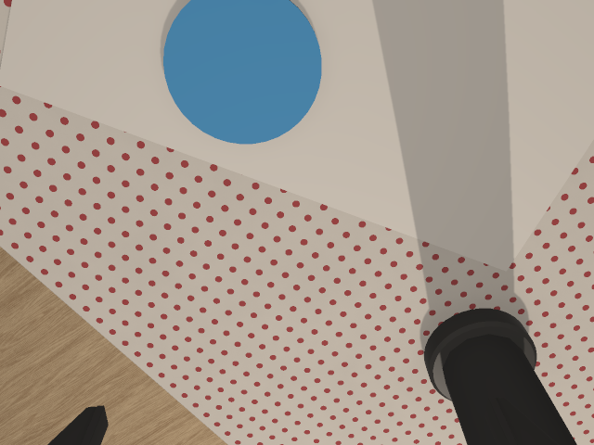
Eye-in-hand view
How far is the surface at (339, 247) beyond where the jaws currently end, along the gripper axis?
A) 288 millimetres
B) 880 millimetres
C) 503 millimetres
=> A
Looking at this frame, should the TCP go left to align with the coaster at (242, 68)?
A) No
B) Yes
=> B
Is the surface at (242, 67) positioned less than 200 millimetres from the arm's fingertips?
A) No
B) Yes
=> A
